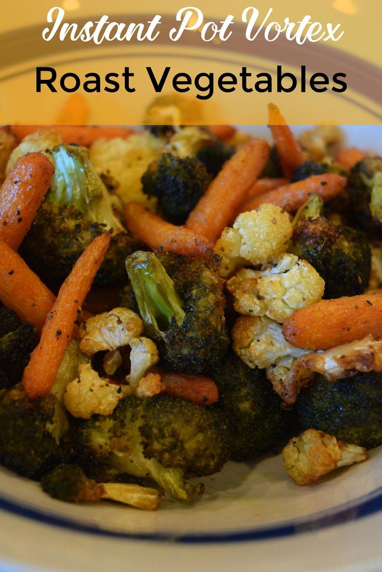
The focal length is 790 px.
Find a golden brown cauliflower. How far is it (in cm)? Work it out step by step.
Location: (276, 287)
Opposite edges: (233, 296), (322, 280)
Size in pixels = √((322 − 233)² + (296 − 280)²) = 90 px
Real size ≈ 3.0 cm
Depth = focal length × real size / size in pixels = 790 × 3.0 / 90 = 26.3 cm
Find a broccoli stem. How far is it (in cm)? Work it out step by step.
Location: (80, 186)
Opposite edges: (53, 148), (114, 232)
Size in pixels = √((114 − 53)² + (232 − 148)²) = 104 px
Real size ≈ 3.7 cm
Depth = focal length × real size / size in pixels = 790 × 3.7 / 104 = 28.1 cm
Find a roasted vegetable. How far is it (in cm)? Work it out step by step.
Location: (158, 442)
Opposite edges: (77, 434), (228, 450)
Size in pixels = √((228 − 77)² + (450 − 434)²) = 152 px
Real size ≈ 4.7 cm
Depth = focal length × real size / size in pixels = 790 × 4.7 / 152 = 24.4 cm
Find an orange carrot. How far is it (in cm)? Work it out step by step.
Location: (64, 319)
Opposite edges: (29, 396), (104, 232)
Size in pixels = √((104 − 29)² + (396 − 232)²) = 180 px
Real size ≈ 5.7 cm
Depth = focal length × real size / size in pixels = 790 × 5.7 / 180 = 25.0 cm
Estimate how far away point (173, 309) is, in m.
0.25
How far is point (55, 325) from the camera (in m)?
0.25
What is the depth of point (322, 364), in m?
0.24
